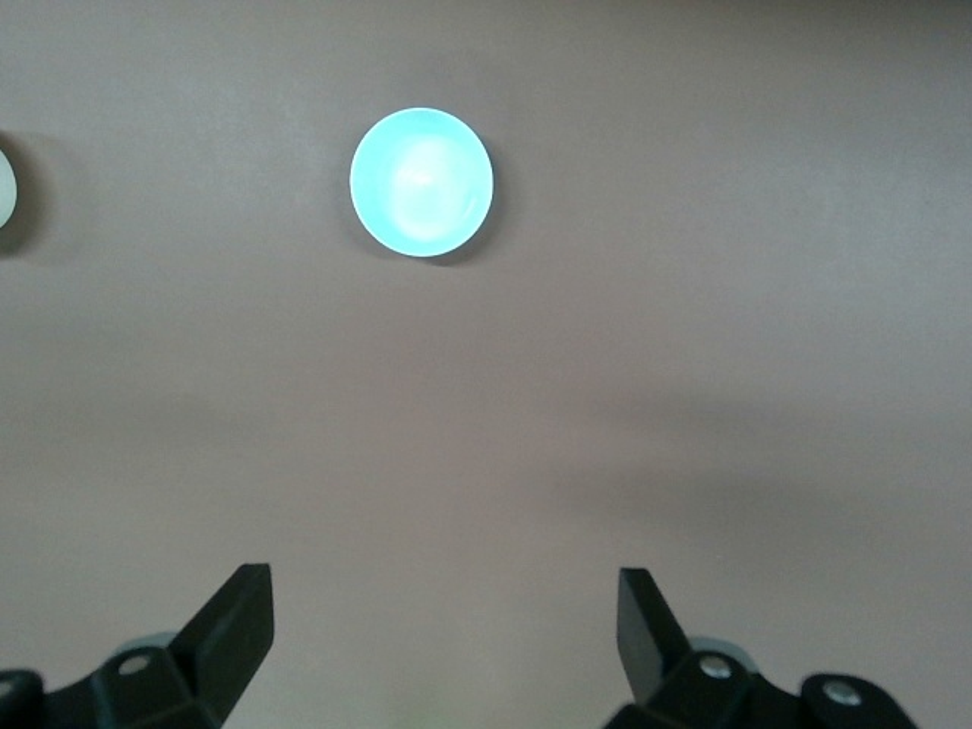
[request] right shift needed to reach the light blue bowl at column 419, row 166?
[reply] no
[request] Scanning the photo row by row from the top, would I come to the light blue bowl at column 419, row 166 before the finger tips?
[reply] yes
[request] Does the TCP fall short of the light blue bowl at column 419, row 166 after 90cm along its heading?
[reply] no
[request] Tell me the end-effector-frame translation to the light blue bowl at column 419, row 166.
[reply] left 4.8cm, then up 19.6cm, then forward 38.5cm
